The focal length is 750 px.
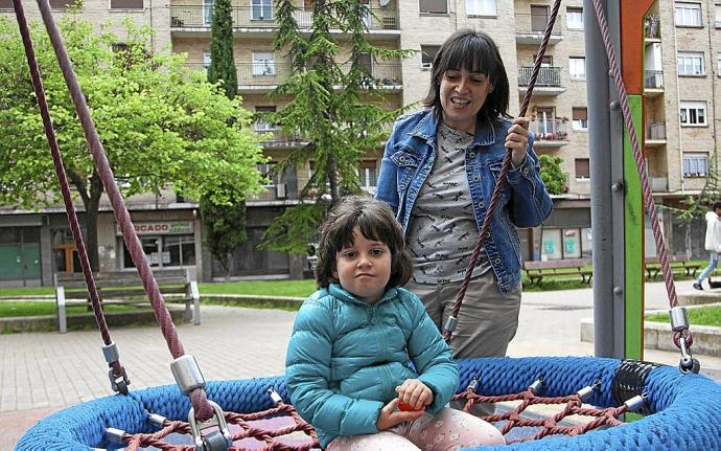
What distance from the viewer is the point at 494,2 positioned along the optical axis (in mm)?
29922

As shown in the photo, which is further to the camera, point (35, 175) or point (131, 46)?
point (131, 46)

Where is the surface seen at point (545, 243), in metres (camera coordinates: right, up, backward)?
(7.98, -0.76, -32.47)

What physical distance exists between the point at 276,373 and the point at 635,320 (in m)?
3.78

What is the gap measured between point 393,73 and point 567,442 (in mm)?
28810

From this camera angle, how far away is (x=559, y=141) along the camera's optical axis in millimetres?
31719

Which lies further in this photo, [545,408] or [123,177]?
[123,177]

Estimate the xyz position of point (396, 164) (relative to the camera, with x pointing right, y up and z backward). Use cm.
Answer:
(11, 19, -239)

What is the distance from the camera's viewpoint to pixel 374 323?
168cm

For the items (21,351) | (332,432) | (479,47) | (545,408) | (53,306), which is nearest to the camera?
(332,432)

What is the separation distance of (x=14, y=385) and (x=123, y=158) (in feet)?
21.1

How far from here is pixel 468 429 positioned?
1650mm

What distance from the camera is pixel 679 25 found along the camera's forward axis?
33.3 meters

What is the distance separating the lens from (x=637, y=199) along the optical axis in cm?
291

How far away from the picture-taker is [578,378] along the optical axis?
220 cm

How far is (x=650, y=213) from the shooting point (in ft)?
6.42

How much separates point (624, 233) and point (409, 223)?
1.08m

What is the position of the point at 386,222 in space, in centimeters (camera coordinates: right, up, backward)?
(6, 1, -167)

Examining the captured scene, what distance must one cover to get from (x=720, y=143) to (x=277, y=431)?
3604 cm

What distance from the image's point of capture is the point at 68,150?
11.3 metres

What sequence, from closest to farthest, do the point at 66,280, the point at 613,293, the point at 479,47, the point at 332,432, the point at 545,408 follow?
1. the point at 332,432
2. the point at 479,47
3. the point at 613,293
4. the point at 545,408
5. the point at 66,280

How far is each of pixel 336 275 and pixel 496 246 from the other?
71 centimetres

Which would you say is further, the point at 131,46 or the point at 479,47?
the point at 131,46
